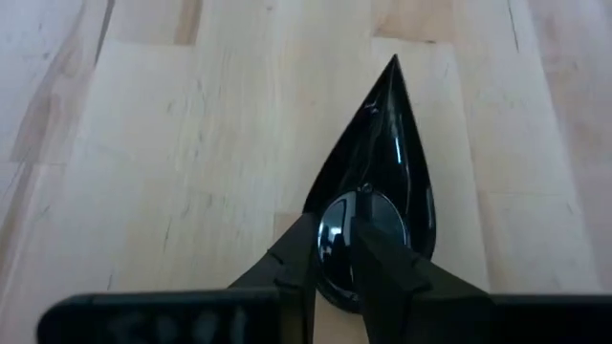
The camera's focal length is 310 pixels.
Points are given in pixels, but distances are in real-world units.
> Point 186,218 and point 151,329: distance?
Around 9.2 centimeters.
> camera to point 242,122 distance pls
Around 13.7 centimeters.
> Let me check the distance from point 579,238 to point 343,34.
Around 14.1 centimeters.
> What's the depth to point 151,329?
Around 3.6 centimeters.
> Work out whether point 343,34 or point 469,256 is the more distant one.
Point 343,34.
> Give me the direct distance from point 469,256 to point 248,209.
Around 9.2 centimeters.
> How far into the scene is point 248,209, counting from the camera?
Around 12.6 centimeters.
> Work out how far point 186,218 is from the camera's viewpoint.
Around 12.3 centimeters.
